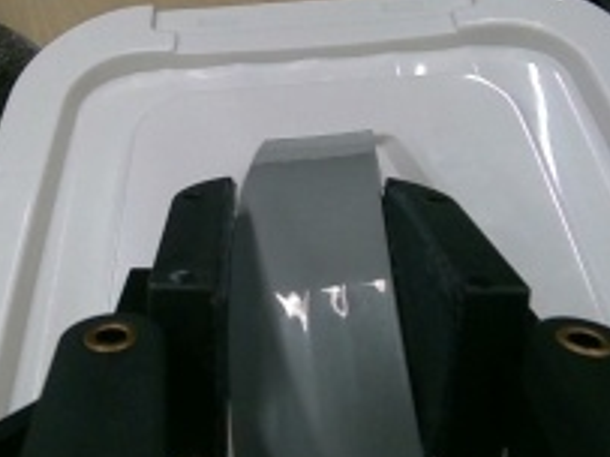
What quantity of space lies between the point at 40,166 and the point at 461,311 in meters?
0.118

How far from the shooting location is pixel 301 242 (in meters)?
0.090

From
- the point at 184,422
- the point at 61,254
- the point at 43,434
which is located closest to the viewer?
the point at 43,434

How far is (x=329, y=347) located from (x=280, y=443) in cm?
1.2

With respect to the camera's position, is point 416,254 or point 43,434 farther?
point 416,254

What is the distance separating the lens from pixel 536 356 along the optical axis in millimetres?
69

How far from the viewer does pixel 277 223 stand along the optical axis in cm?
9.2

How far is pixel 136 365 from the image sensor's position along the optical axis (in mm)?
63

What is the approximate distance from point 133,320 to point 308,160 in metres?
0.047

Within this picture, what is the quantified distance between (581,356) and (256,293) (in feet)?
0.125

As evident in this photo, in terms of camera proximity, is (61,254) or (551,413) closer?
(551,413)

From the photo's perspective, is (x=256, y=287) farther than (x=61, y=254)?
No

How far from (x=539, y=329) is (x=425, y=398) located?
17 mm

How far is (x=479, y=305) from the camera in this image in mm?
71

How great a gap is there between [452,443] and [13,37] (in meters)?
0.500

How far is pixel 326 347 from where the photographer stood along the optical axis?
81 millimetres

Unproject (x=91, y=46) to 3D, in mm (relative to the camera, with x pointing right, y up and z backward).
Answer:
(-60, 51, -175)

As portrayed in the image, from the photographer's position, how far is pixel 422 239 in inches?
3.26

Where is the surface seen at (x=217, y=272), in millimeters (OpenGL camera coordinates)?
(-10, -5, -74)

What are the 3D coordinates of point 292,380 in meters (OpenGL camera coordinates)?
(-0.002, -0.018, -0.079)

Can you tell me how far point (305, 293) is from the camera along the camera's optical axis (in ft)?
0.278

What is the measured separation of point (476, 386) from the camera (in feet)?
0.244

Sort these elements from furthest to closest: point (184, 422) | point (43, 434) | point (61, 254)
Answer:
1. point (61, 254)
2. point (184, 422)
3. point (43, 434)
